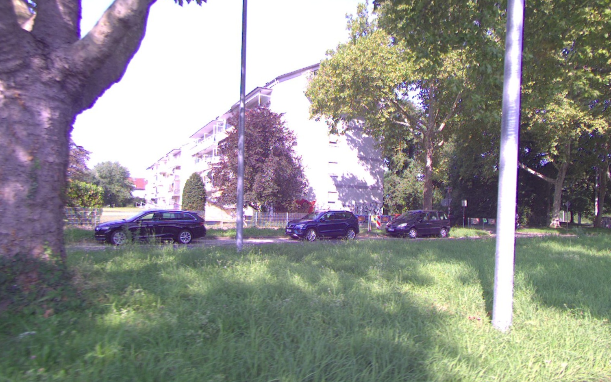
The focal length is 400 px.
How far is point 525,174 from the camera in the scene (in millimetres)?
49911

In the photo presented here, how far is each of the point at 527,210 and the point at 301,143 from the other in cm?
3016

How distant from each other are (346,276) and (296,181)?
24.4 meters

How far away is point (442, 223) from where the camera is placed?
26579 mm

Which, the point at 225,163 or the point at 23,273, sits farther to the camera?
the point at 225,163

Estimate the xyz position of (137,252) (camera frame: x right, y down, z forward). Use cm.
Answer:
(-375, 133, 889)

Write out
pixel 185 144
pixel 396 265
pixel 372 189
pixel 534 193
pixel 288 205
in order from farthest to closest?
pixel 185 144
pixel 534 193
pixel 372 189
pixel 288 205
pixel 396 265

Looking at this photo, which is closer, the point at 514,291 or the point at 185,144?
the point at 514,291

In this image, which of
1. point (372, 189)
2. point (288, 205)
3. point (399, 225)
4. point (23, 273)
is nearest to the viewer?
point (23, 273)

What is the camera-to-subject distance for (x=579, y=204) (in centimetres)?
5736

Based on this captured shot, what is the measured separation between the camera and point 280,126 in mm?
29967

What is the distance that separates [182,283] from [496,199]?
155 feet

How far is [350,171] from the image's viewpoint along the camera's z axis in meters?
39.7

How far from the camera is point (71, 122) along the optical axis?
15.5ft

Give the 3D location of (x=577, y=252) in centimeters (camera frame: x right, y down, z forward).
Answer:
(698, 153, 1018)

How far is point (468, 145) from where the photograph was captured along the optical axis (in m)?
48.8

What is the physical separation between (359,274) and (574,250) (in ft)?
25.9

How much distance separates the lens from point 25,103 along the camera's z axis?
410 cm

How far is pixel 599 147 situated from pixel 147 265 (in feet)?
180

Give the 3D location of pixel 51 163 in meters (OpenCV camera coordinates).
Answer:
(-2.71, -0.29, 4.31)

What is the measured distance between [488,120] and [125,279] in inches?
257

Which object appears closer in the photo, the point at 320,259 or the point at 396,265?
the point at 396,265

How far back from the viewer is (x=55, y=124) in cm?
427
